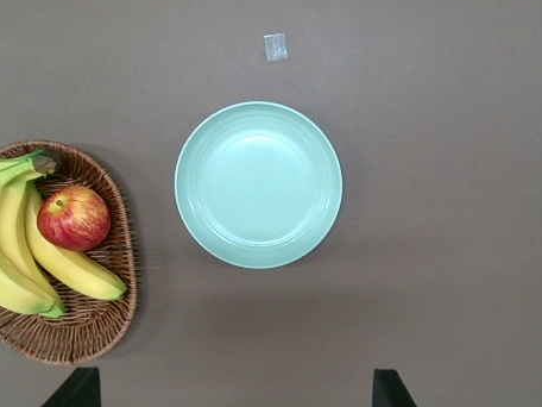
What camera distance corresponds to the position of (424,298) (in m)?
0.581

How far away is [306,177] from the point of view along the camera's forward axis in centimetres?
55.9

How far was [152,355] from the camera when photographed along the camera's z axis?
0.605 meters

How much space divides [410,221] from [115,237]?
0.362 m

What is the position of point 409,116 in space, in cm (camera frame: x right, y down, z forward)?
(16.5, -10.4, 55.1)

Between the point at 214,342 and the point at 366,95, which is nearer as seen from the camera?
the point at 366,95

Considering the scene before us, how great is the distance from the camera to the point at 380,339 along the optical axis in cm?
59.1

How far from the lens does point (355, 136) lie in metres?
0.557

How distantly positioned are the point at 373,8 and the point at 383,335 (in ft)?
1.310

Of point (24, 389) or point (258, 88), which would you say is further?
point (24, 389)

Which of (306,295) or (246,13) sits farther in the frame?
(306,295)

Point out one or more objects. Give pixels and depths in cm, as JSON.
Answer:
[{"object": "pale mint-green plate", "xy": [258, 185], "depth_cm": 56.3}, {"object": "brown wicker basket", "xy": [80, 335], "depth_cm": 58.9}, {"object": "red apple", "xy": [75, 217], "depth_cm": 52.0}]

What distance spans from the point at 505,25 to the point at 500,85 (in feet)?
0.221

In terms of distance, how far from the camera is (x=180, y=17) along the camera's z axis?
0.545m

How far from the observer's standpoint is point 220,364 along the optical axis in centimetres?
60.4

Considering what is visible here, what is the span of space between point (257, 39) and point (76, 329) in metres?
0.430

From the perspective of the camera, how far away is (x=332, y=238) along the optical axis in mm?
575

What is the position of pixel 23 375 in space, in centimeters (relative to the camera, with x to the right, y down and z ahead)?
(-33.6, 23.3, 61.7)
